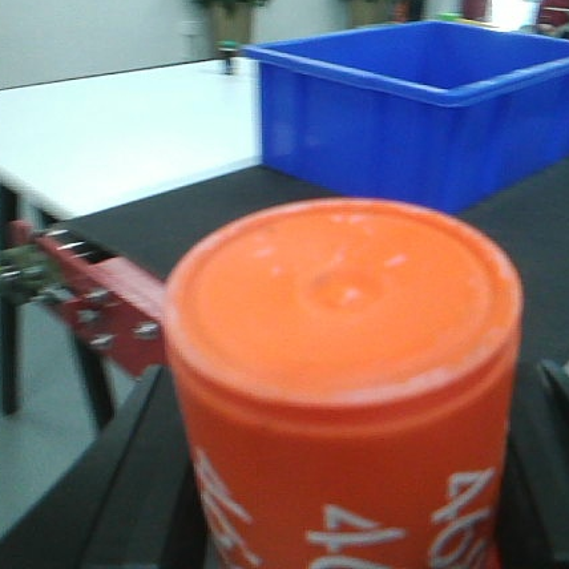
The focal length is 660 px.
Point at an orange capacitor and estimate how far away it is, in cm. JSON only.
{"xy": [342, 317], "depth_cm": 8.1}
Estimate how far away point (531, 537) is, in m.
0.073
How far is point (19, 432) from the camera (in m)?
2.018
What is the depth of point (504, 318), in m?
0.079
